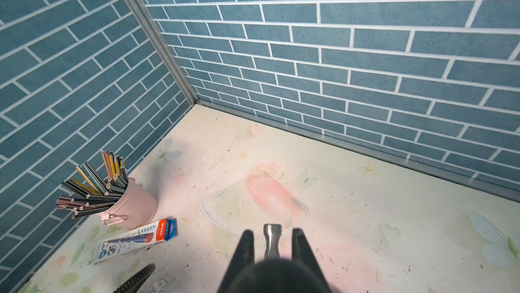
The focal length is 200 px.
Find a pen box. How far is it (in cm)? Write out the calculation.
Location: (157, 232)
Endpoints: (93, 254), (175, 226)
Span in pixels = √((175 − 93)² + (254 − 226)²) = 87 px
Actual span ≈ 20.6 cm
Depth = focal length × actual span / span in pixels = 200 × 20.6 / 87 = 47.4 cm
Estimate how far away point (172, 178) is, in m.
0.605
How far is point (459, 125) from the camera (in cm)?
39.1
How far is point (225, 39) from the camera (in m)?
0.549
